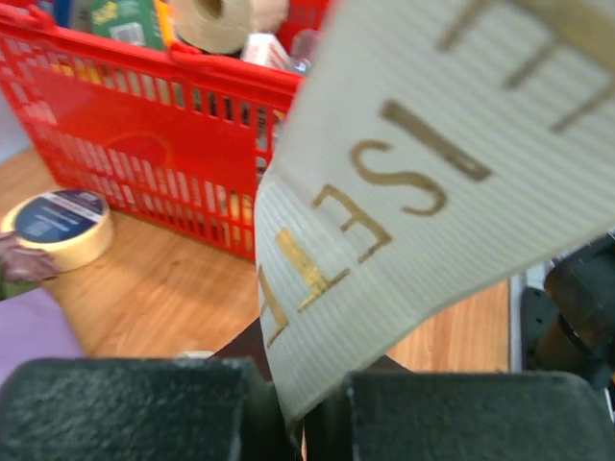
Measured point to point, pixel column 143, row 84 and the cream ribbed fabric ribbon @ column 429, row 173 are 14.2 inches apart.
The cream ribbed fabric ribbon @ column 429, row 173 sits 2.1 inches from the camera.
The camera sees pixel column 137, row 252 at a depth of 19.0 inches.
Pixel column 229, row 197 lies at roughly 16.3 inches from the camera.
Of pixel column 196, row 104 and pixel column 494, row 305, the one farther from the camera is pixel column 494, row 305.
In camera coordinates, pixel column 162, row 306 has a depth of 16.8 inches.
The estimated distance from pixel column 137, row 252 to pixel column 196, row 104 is 8.3 inches.
